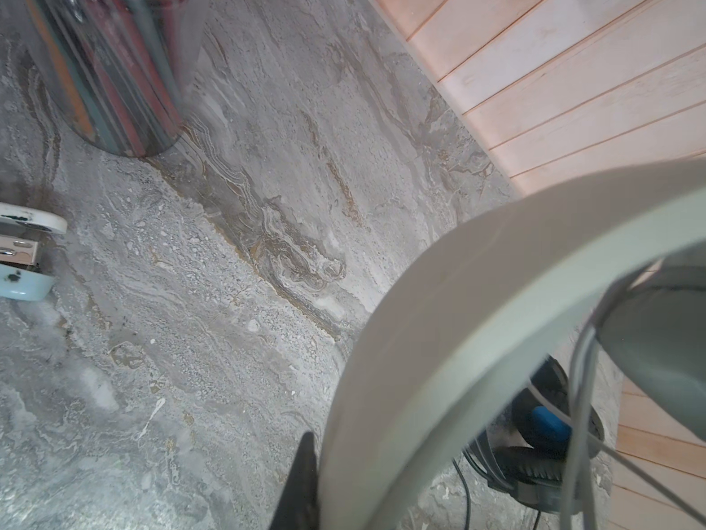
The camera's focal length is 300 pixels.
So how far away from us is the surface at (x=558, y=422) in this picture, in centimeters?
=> It's roughly 42.9 centimeters from the lens.
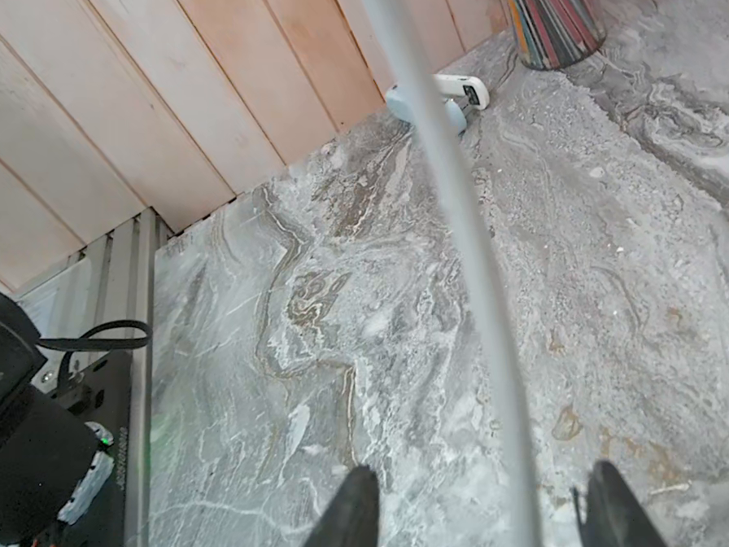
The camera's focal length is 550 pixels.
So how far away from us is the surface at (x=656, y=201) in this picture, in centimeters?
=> It's roughly 30.1 centimeters from the lens.
